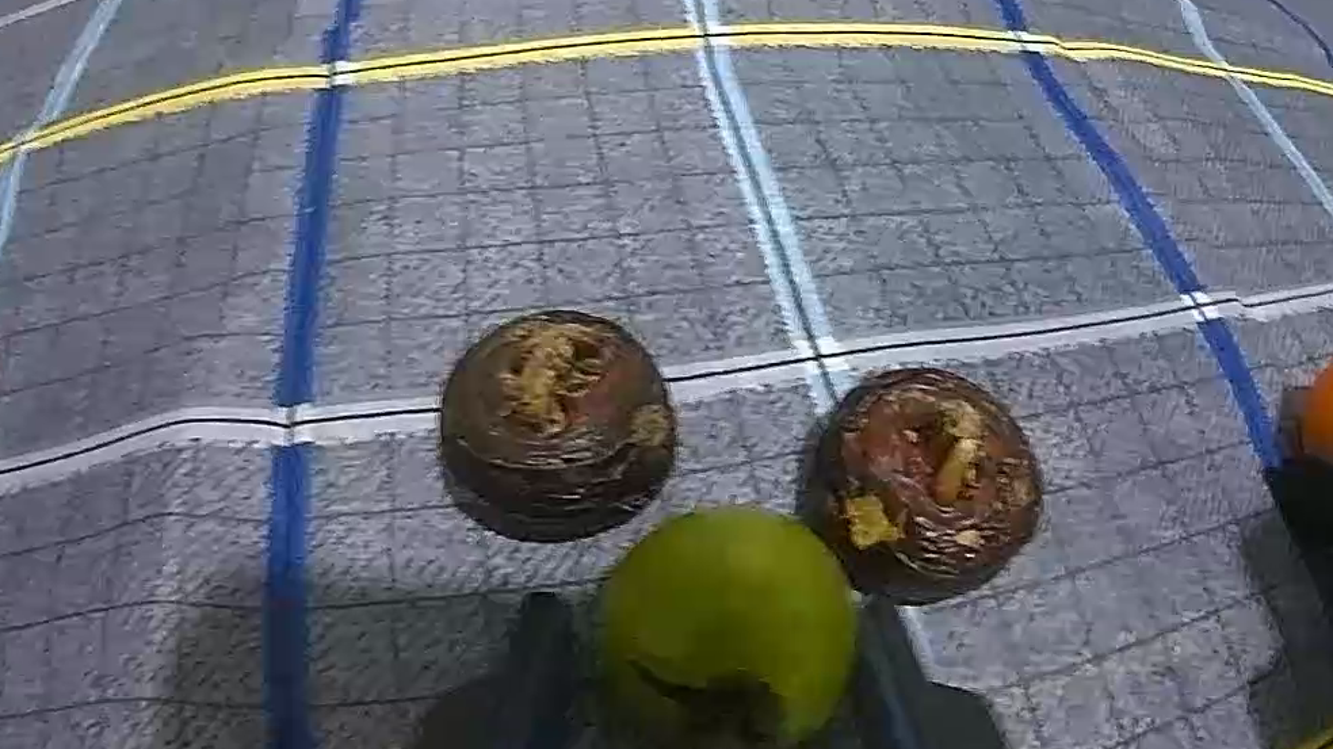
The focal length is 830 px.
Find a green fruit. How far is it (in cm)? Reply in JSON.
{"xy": [729, 629], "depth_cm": 10.2}
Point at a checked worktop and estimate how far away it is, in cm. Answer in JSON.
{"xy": [570, 134], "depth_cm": 19.3}
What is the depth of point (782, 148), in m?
0.198
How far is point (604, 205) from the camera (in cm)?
18.1
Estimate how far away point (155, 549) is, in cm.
12.6
